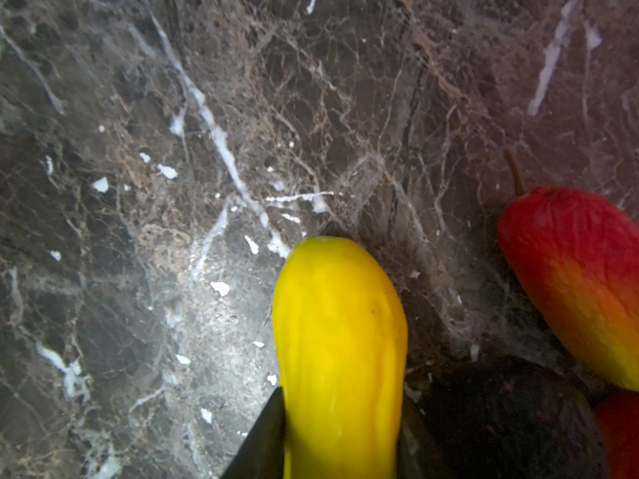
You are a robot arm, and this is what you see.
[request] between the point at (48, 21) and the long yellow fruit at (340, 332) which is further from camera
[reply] the point at (48, 21)
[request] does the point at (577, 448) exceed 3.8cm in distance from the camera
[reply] yes
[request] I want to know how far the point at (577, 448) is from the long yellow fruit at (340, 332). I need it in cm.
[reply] 8cm
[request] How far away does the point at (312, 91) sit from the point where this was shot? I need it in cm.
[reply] 12cm
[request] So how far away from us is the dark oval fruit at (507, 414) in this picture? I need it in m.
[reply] 0.08m
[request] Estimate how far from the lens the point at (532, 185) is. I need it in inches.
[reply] 4in
